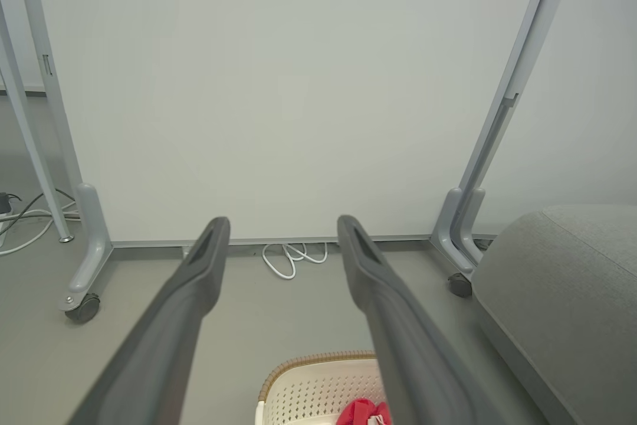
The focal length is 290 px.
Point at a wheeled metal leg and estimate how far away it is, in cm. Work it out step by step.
Position in the image: (76, 300)
Opposite edges: (78, 320), (97, 195)
Size in pixels = sqrt((97 - 78)**2 + (320 - 195)**2) = 126 px
Actual size ~ 27.6 cm
Distance = focal length * actual size / size in pixels = 290 * 27.6 / 126 = 63.5 cm
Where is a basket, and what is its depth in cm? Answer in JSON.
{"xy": [312, 385], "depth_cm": 44.2}
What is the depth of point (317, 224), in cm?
79.8
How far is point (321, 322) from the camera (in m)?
0.668
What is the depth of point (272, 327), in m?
0.645
